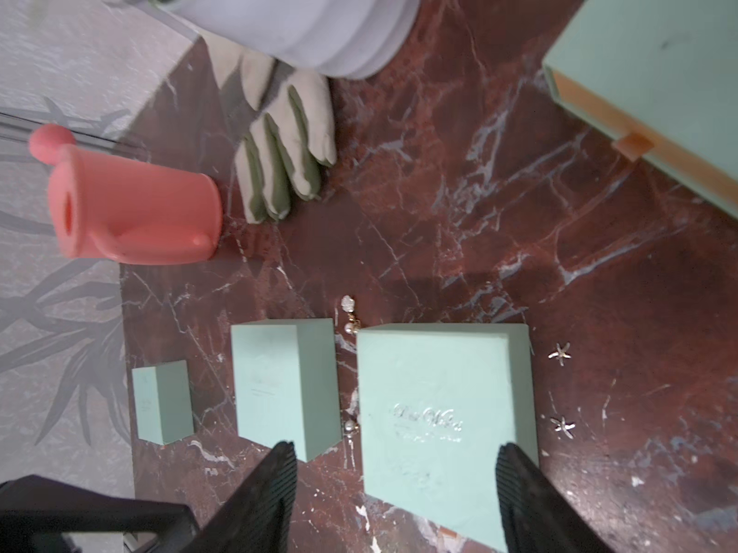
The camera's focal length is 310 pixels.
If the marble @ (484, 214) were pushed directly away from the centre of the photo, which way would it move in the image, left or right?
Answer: right
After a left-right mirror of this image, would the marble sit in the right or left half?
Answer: left
